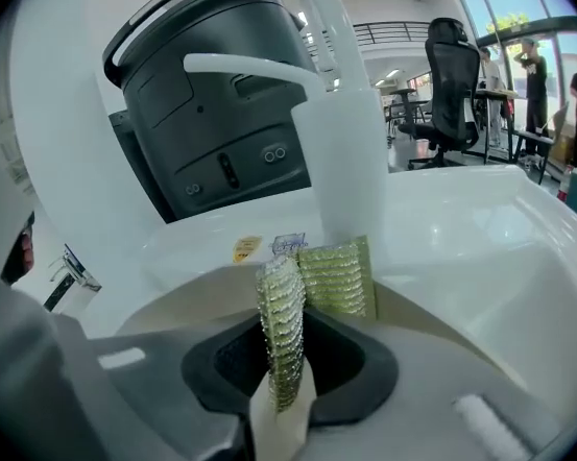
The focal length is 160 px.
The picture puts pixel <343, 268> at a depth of 95 mm.
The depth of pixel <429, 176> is 134 mm.
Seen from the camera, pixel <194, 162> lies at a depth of 326 mm.
